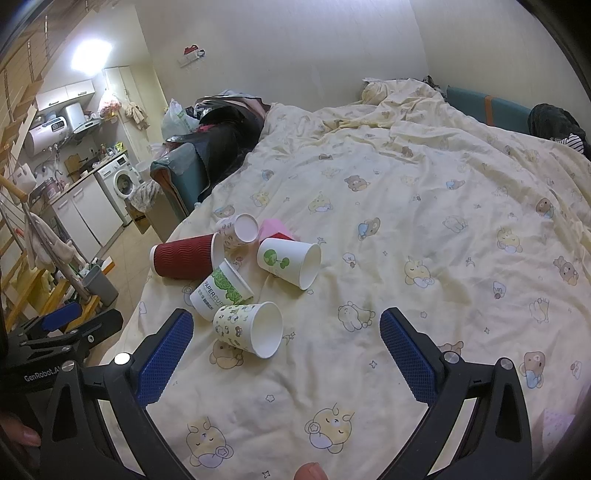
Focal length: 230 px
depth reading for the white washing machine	2176 mm
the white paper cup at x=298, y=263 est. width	58 mm
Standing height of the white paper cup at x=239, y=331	67 mm
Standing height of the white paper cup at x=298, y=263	61 mm
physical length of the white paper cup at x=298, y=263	97 mm
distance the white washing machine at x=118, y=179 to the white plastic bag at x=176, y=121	1885 mm
